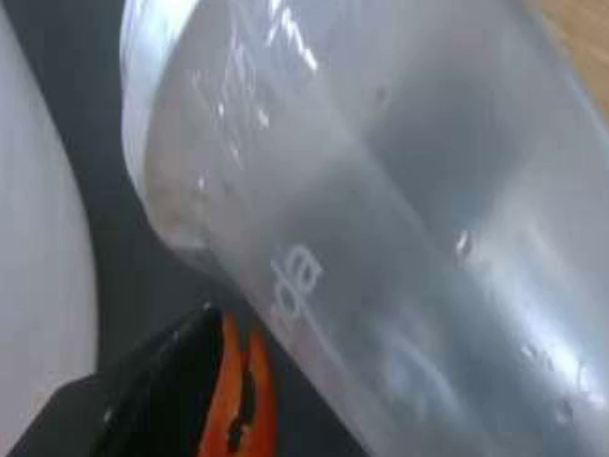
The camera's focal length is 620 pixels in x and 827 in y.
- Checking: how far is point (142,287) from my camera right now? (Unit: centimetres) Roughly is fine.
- approx. 18 cm
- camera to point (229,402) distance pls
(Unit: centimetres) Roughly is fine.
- approx. 15 cm
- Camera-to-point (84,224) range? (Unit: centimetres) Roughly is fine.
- approx. 19 cm
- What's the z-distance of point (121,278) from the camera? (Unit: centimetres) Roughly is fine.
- approx. 19 cm
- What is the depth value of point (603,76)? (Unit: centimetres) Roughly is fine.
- approx. 19 cm
